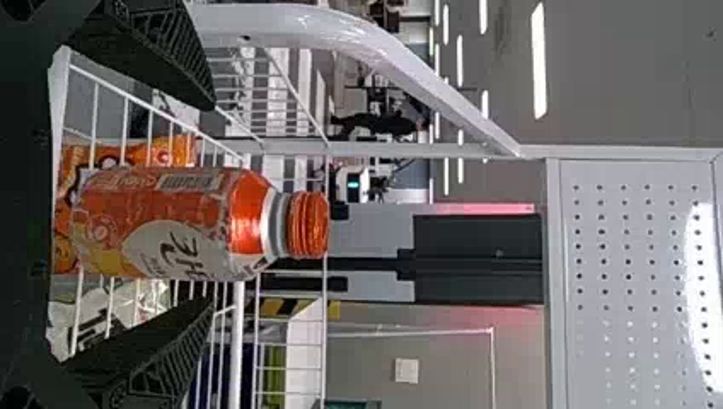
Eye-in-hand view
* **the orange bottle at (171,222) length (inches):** 5.3
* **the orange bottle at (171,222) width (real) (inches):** 2.4
